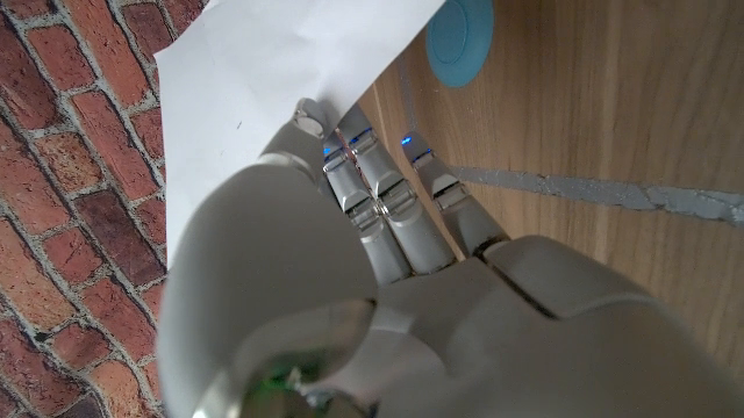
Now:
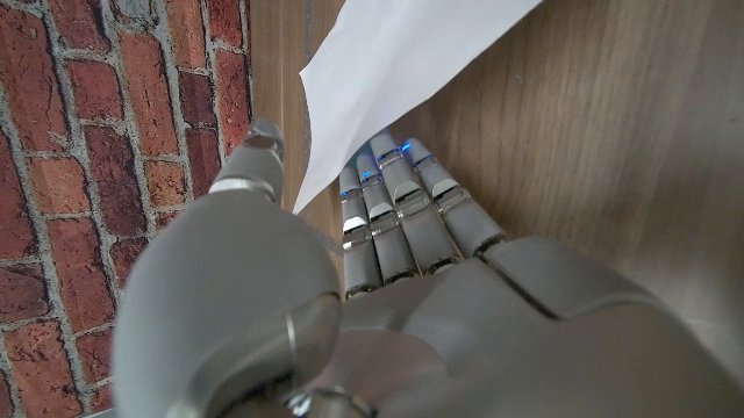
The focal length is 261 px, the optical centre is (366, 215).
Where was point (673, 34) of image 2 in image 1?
out of view
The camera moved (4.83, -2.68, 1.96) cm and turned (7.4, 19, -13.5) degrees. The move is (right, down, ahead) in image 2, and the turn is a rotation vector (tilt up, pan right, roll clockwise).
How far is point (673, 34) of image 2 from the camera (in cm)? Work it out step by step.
In image 1: out of view, so can't triangulate
Depth by eye ≈ 11.1 cm
